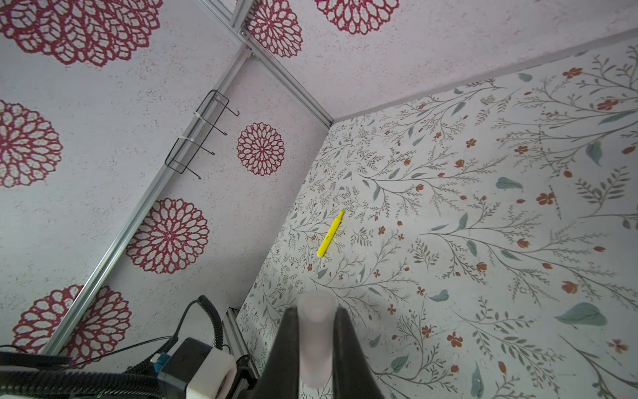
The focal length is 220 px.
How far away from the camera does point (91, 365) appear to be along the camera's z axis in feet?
1.890

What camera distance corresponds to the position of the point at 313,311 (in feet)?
0.277

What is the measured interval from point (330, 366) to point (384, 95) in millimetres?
682

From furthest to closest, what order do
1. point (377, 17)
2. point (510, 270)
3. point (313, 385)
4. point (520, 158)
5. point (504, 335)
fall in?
point (377, 17) → point (520, 158) → point (510, 270) → point (504, 335) → point (313, 385)

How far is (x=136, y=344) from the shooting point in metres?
0.620

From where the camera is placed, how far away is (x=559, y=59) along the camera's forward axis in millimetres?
345

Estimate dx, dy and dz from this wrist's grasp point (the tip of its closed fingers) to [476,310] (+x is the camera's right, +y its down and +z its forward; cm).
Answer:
(20.0, 8.6, 18.4)

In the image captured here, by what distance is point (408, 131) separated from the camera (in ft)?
1.698

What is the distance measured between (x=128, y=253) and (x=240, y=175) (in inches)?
14.06

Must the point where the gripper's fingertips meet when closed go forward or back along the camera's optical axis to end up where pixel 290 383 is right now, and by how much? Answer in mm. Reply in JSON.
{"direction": "back", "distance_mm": 36}

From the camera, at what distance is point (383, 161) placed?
535 millimetres

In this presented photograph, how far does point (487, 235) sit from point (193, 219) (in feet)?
2.346

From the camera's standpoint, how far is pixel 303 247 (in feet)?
1.984

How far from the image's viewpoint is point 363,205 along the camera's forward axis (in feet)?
1.686

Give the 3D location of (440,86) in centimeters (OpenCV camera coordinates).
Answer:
(29.2, -23.8, 52.8)

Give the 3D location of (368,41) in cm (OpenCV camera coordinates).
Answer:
(12.2, -34.1, 53.2)

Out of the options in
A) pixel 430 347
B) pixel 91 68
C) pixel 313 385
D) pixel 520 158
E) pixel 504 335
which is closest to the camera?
pixel 313 385

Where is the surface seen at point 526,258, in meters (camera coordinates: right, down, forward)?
(0.251, 0.073, 0.267)

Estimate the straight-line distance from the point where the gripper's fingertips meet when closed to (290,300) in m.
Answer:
0.492

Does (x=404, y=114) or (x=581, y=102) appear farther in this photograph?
(x=404, y=114)

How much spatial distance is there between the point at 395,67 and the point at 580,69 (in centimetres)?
32.6

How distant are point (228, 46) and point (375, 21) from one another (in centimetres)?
46.0

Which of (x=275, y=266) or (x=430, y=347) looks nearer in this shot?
(x=430, y=347)

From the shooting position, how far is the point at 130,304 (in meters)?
0.611

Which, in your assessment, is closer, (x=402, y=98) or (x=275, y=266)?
(x=402, y=98)

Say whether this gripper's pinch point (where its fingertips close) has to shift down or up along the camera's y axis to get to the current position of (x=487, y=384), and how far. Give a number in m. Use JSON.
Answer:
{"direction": "down", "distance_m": 0.144}

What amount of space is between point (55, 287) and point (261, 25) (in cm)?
82.1
